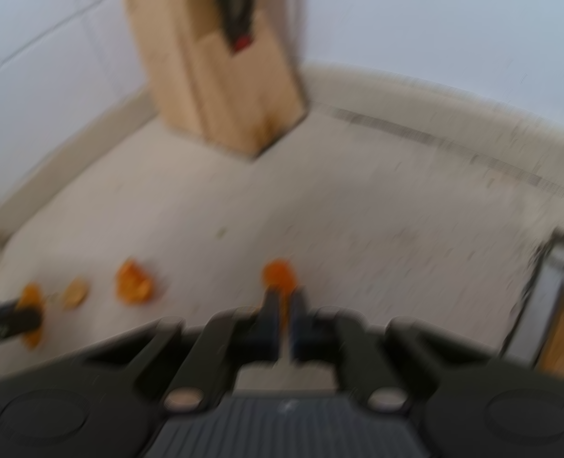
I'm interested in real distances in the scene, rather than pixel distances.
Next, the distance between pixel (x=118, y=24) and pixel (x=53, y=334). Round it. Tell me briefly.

Just about 34 centimeters.

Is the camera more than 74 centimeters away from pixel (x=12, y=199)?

No.

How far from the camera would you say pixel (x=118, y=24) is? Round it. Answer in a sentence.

I'd estimate 32 centimeters.

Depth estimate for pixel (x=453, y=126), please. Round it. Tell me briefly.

About 22 centimeters.

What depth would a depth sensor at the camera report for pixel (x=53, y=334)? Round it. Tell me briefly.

21 centimeters from the camera.

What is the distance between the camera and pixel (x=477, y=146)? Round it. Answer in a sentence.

It's 22 centimeters away.

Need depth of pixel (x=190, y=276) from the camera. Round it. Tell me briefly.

Approximately 22 centimeters.

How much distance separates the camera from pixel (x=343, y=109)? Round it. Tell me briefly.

Maybe 29 centimeters.

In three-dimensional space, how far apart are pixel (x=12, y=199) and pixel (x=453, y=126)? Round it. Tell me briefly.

Estimated: 45 centimeters.

